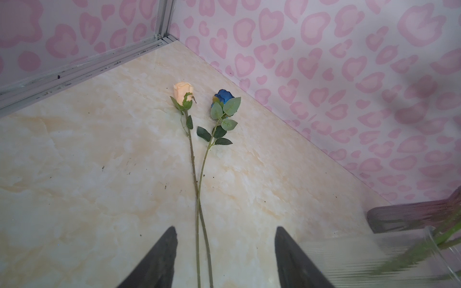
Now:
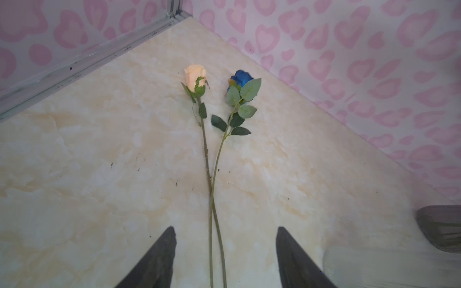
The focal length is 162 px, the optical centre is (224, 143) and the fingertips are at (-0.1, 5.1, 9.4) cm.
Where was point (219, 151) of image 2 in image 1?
[204, 159]
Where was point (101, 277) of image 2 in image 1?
[91, 275]
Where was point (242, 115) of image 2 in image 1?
[225, 128]
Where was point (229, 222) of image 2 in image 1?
[214, 222]
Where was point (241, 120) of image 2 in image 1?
[223, 132]
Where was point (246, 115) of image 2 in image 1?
[228, 128]
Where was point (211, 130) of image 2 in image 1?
[197, 140]
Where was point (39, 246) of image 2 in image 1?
[26, 245]
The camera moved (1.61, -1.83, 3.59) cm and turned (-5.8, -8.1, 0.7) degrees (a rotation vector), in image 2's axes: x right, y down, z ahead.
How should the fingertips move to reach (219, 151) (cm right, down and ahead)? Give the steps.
Match in image 1: (204, 159)
Lens distortion: small
With the camera's turn undone = (204, 159) rotated by (5.8, 8.1, -0.7) degrees = (227, 143)
Disparity in x = 227 - 219 = 8 px, too small to triangulate
Estimated depth ~ 29.7 cm
Right of the camera = (x - centre x) * depth / focal length = (219 - 224) * 29.7 / 162 = -0.9 cm
Down from the camera = (y - centre y) * depth / focal length = (151 - 143) * 29.7 / 162 = 1.5 cm
Offset = (right, down, depth) - fingertips = (-0.9, 1.5, 29.7) - (-0.1, 5.1, 9.4) = (-0.8, -3.6, 20.3) cm
If I closed now, would that point be between the fingertips? no
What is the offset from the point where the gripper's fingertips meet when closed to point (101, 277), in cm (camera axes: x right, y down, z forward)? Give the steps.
Match in image 1: (91, 275)
Lens distortion: small
With the camera's turn undone = (91, 275) rotated by (5.8, 8.1, -0.7) degrees = (134, 241)
Disparity in y = 241 - 277 = -36 px
Pixels from centre = 241 - 143 = 98 px
Depth = (focal length * move down - pixels from centre * move ahead) / disparity = (162 * (-1.83) - 98 * 3.59) / (-36) = (-296.46 - 351.82) / (-36) = -648.28 / (-36) = 18.0 cm
Right of the camera ~ -13.7 cm
Down from the camera ~ 13.9 cm
Offset = (right, down, depth) - fingertips = (-13.7, 13.9, 18.0) - (-0.1, 5.1, 9.4) = (-13.6, 8.8, 8.6) cm
If I closed now, would that point be between the fingertips? no
